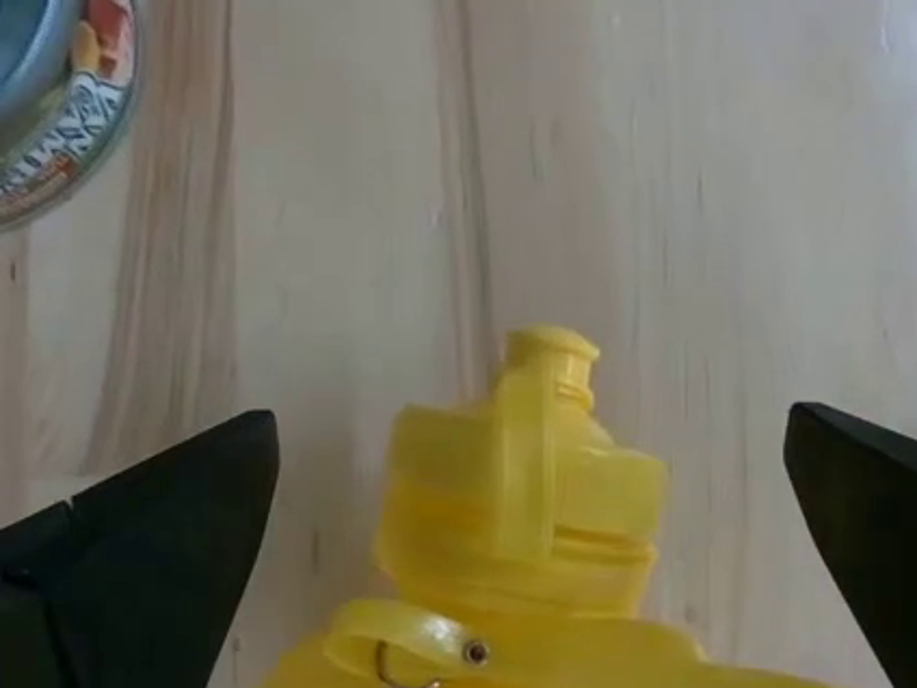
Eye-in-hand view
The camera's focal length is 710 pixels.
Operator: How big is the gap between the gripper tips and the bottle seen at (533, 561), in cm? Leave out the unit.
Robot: 1.7
